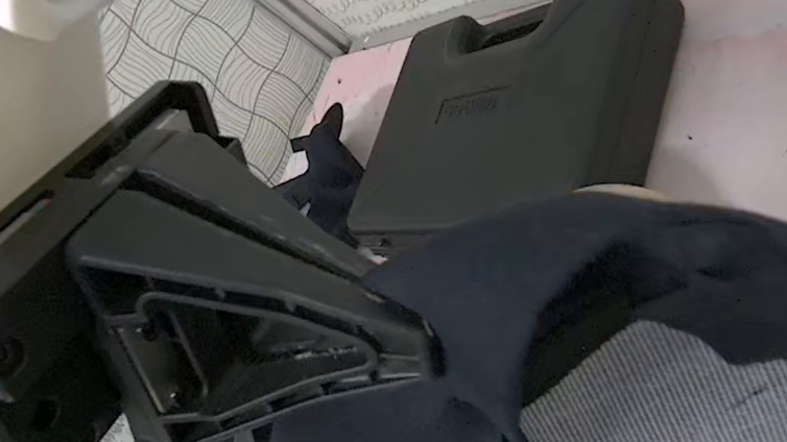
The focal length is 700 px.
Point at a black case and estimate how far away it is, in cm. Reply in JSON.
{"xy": [526, 103], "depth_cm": 46.1}
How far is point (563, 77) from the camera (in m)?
0.444
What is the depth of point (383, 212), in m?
0.535
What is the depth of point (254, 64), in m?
0.879
